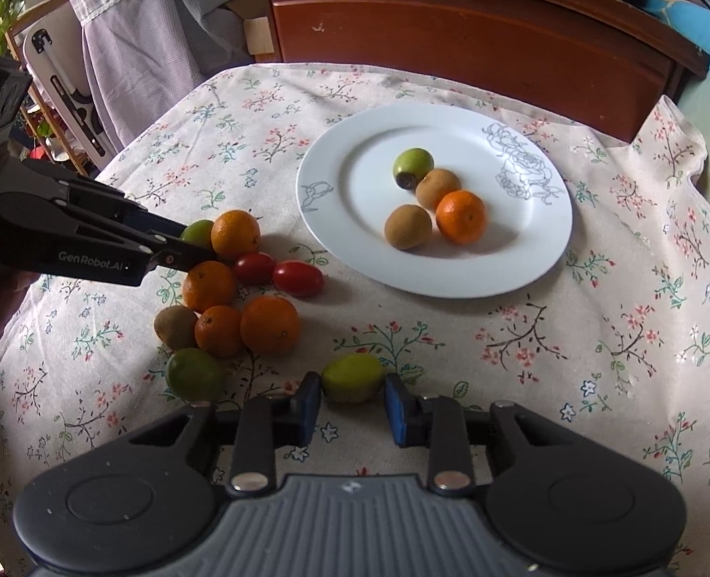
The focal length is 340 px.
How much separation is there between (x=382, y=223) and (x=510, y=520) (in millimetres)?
200

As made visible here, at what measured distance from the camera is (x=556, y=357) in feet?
0.548

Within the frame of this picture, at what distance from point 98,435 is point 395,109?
348 millimetres

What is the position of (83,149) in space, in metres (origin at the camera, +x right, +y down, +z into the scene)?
(-0.701, -0.369, 0.628)

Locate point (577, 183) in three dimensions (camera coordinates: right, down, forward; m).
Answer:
(0.196, -0.094, 0.248)

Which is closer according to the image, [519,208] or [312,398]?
[312,398]

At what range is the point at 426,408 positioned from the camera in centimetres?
9.7

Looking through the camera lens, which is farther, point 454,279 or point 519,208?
point 519,208

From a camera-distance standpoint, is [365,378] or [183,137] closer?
[365,378]

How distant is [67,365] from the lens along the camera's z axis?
186 mm

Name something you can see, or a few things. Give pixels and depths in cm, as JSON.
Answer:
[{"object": "plate", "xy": [337, 248], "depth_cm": 20.6}]

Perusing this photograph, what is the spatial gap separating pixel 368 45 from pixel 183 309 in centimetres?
32.6

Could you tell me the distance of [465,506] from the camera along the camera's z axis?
1.90 inches

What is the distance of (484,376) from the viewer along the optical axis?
0.167 meters

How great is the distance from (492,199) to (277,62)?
335mm

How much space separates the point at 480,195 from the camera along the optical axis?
0.771 ft

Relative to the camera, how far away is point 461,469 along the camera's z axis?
60 mm

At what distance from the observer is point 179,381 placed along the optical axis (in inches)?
6.18
